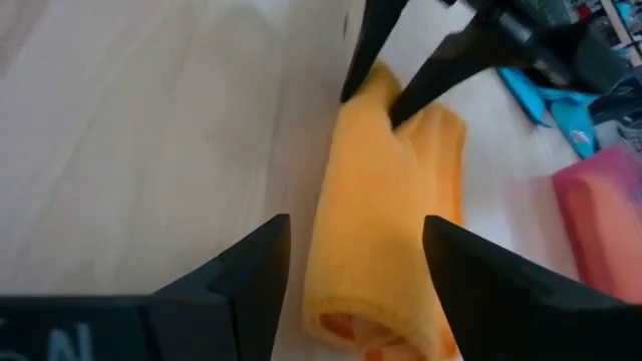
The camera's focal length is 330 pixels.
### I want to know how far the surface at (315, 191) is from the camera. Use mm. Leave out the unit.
163

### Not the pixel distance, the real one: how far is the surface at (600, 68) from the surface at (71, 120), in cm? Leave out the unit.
23.2

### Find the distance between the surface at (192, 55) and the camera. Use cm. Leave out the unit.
14.6

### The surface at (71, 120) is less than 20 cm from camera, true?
Yes

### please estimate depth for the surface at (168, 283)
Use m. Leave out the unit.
0.063

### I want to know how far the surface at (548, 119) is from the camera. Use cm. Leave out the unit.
44.7

